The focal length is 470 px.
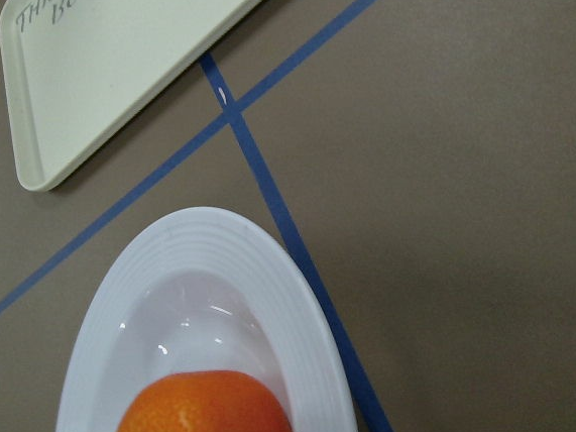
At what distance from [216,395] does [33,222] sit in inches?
10.97

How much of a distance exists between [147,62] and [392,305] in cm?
26.0

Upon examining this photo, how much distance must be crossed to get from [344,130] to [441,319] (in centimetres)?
11.0

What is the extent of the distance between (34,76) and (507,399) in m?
0.46

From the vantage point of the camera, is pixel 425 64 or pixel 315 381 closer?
pixel 315 381

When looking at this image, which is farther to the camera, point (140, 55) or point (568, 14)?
point (140, 55)

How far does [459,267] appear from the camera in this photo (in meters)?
0.21

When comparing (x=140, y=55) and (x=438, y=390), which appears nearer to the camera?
(x=438, y=390)

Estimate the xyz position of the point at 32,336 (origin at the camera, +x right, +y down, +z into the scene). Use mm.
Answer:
(-187, 88, 342)

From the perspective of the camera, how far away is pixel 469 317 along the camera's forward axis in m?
0.20

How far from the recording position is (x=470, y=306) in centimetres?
20.0

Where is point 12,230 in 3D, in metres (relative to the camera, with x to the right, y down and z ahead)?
(-0.230, 0.012, 0.390)

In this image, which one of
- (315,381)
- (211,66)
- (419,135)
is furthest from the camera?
(211,66)

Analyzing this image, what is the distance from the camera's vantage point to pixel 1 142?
437 millimetres

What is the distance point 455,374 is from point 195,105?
23.0 centimetres

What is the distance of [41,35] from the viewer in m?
0.45

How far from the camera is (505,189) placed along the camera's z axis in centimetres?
20.5

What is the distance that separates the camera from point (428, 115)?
0.23 metres

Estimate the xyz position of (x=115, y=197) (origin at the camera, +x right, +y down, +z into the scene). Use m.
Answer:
(-0.124, -0.013, 0.335)

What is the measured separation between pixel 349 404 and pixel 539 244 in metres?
0.10

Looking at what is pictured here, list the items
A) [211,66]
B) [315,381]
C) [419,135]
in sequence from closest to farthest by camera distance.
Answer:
1. [315,381]
2. [419,135]
3. [211,66]

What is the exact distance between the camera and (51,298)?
1.123 ft

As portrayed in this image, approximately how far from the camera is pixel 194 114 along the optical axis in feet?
1.03
